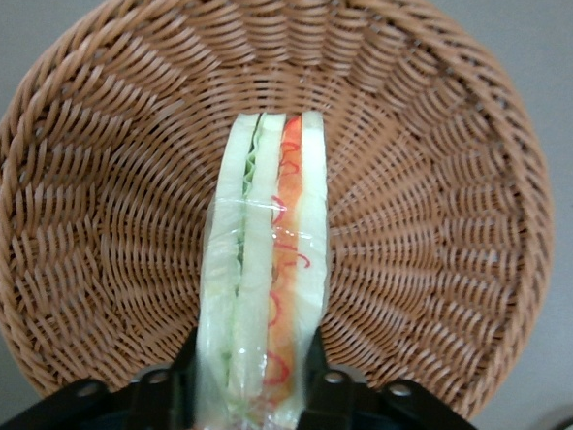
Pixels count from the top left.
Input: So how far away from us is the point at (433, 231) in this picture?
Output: about 239 millimeters
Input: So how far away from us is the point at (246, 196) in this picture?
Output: about 162 millimeters
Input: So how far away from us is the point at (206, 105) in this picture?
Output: about 216 millimeters
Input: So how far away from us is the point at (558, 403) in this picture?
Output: about 286 millimeters
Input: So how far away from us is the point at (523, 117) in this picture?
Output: about 181 millimeters
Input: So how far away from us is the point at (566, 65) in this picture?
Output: about 234 millimeters
